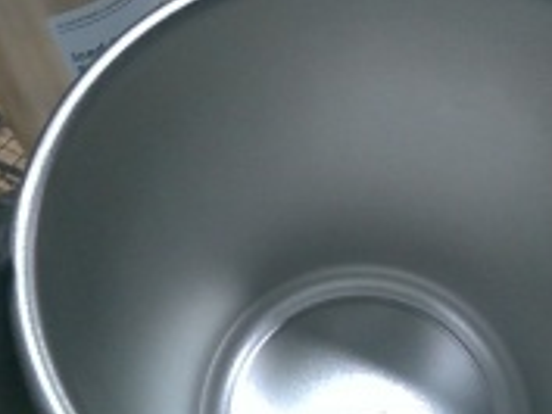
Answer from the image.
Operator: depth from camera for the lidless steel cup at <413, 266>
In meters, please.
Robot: Around 0.117 meters
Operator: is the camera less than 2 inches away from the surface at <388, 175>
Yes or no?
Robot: No
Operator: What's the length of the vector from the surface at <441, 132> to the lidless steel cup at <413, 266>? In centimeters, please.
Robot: Around 2.8 centimeters
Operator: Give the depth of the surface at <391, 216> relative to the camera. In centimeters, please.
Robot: Around 11.1 centimeters
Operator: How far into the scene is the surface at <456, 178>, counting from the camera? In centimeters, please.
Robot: Around 10.2 centimeters
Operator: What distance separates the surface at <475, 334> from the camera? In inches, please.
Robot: Around 4.5 inches
